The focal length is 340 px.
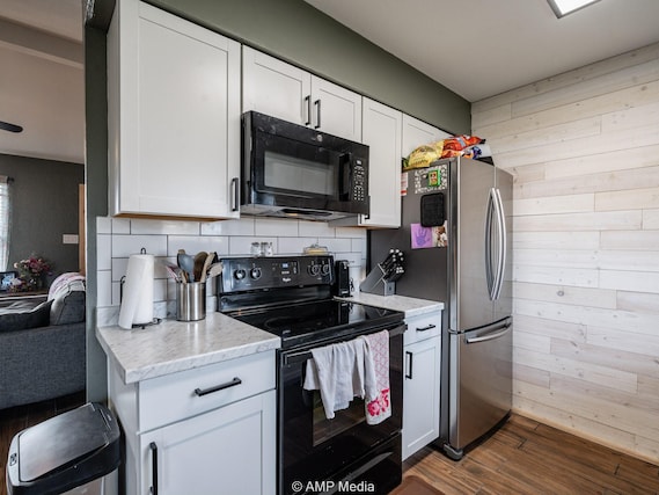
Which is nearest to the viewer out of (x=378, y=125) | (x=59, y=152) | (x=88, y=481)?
(x=88, y=481)

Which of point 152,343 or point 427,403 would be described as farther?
point 427,403

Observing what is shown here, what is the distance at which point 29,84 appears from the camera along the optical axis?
3130 mm

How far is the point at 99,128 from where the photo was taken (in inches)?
58.3

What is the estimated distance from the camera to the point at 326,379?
1.32 metres

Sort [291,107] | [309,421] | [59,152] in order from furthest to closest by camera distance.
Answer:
[59,152], [291,107], [309,421]

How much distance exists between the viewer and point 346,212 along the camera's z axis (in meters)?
1.86

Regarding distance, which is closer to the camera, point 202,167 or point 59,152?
point 202,167

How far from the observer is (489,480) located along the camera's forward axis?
1.79 metres

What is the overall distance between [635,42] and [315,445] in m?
2.76

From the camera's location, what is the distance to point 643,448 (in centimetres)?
198

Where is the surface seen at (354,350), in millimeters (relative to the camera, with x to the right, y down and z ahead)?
(107, 434, 1433)

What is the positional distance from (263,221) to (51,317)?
6.24 ft

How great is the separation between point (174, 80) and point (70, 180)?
572 cm

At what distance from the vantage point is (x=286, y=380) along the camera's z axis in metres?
1.26

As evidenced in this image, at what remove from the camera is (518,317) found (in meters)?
2.49

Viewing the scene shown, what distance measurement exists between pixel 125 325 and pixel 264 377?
24.3 inches

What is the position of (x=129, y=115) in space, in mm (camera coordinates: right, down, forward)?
(-742, -489, 1270)

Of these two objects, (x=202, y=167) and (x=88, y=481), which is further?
(x=202, y=167)

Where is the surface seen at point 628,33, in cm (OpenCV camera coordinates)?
(166, -119, 187)

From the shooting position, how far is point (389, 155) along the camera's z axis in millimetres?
2189

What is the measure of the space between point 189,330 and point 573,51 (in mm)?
2657

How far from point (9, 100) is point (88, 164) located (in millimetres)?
3163
